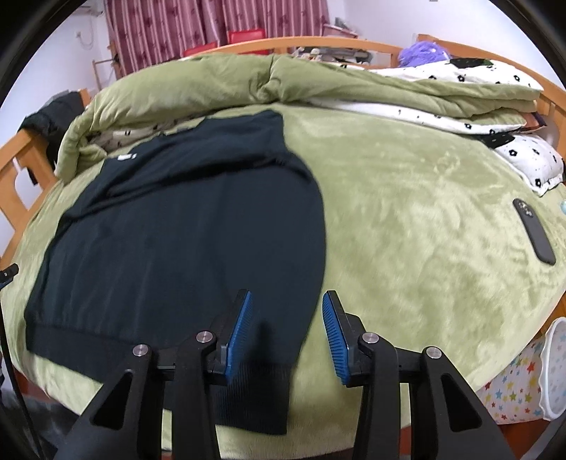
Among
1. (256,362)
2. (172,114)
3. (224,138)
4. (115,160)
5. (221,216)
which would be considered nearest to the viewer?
(256,362)

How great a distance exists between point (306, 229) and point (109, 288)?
240 mm

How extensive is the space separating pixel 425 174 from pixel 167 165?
1.420ft

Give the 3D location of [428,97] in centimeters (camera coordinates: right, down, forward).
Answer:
(40.7, -41.8, 42.8)

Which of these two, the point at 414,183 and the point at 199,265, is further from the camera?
the point at 414,183

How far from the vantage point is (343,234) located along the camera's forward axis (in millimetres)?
219

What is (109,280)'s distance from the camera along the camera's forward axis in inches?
7.73

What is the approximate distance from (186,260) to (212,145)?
22.4 centimetres

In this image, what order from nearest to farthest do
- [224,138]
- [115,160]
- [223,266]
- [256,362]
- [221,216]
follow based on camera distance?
[256,362] → [223,266] → [221,216] → [224,138] → [115,160]

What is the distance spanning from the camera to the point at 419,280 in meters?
0.17

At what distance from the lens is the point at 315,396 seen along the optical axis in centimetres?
12.9

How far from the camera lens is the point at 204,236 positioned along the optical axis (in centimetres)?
22.7

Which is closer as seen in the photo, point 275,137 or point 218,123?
point 275,137

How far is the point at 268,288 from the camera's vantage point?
7.16 inches

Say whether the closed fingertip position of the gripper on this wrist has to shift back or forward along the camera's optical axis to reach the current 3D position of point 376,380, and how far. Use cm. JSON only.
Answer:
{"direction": "back", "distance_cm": 7.4}

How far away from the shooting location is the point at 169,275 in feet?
0.64

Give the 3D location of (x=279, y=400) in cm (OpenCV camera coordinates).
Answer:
(-0.5, 10.9, 12.2)

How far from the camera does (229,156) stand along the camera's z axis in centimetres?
30.6

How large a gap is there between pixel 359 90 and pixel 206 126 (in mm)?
417

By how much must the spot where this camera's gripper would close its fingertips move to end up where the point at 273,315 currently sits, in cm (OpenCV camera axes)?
(-1.2, 2.2, 3.6)

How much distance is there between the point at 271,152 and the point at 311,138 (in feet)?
0.36

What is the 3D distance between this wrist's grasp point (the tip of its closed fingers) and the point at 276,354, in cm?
5.1

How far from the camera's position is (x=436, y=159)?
0.32m

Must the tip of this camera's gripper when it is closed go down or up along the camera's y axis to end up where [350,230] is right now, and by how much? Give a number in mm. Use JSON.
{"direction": "up", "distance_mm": 48}

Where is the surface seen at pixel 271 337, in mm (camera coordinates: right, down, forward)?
(-12, 73, 154)

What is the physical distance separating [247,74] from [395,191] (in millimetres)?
592

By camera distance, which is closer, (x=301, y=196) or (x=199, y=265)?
(x=199, y=265)
